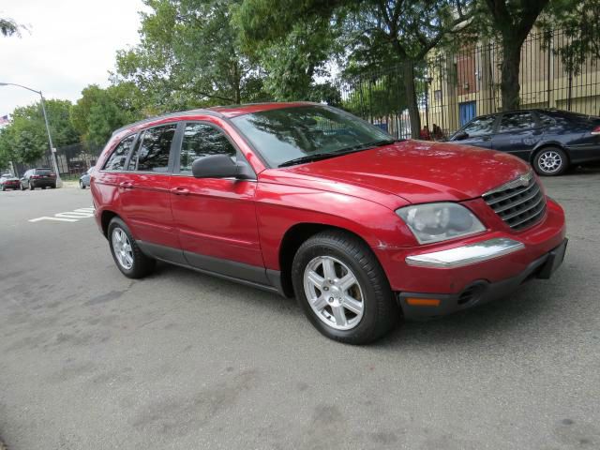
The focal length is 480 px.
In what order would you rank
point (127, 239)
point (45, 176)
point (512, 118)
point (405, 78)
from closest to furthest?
point (127, 239), point (512, 118), point (405, 78), point (45, 176)

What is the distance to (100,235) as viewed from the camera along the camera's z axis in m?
8.86

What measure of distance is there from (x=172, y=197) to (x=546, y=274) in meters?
3.02

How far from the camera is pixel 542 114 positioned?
9.59 m

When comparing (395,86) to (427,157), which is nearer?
(427,157)

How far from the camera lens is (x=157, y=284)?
205 inches

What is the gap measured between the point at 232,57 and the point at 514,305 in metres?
23.7

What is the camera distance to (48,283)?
19.5 feet

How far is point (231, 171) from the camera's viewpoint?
3.52 metres

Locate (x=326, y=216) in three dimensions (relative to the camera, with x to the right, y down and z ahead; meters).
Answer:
(0.17, -0.06, 2.99)

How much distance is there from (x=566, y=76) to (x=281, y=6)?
14.6m

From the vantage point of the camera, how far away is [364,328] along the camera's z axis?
9.98 ft

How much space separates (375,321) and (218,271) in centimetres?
160

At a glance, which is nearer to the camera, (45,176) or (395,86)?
(395,86)

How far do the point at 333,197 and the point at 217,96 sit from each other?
2599 centimetres

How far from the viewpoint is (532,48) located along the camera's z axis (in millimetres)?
22969

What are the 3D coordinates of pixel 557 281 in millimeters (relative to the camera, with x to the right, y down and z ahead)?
(2034, 448, 3758)

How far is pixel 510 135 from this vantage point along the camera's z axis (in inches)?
387

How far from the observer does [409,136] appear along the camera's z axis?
17.2 meters

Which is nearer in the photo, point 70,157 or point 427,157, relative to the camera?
point 427,157

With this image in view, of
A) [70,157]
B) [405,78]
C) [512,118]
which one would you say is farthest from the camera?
[70,157]

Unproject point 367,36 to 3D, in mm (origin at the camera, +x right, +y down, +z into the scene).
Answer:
(2492, -6927, 17438)

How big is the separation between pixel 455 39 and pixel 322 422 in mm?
17861
